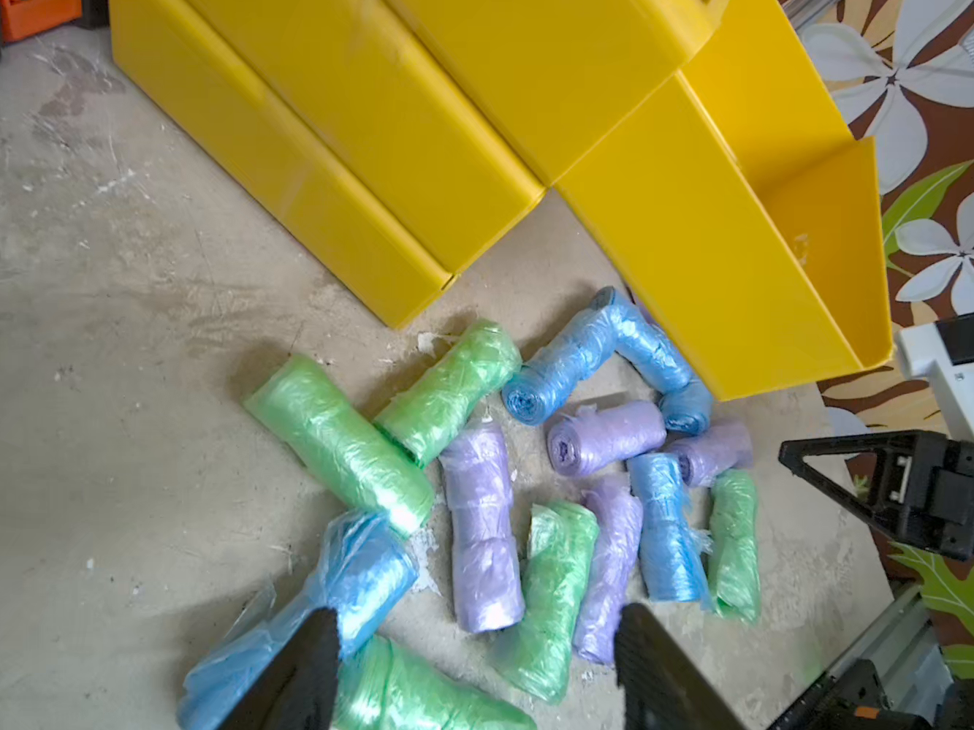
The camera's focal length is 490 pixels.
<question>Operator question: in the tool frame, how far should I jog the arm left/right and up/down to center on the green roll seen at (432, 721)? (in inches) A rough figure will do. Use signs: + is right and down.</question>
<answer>[-1, 6]</answer>
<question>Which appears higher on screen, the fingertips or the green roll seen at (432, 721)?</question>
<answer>The fingertips.</answer>
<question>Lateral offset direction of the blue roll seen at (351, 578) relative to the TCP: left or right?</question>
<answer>left</answer>
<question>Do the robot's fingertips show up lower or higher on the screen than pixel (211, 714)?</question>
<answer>Higher.</answer>
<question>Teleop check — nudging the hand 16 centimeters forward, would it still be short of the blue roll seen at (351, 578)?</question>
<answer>No.</answer>
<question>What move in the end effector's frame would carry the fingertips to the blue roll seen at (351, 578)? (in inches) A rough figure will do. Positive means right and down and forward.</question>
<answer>[-2, 4, 4]</answer>
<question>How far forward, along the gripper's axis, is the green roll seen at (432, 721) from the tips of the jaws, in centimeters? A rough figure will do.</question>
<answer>7</answer>
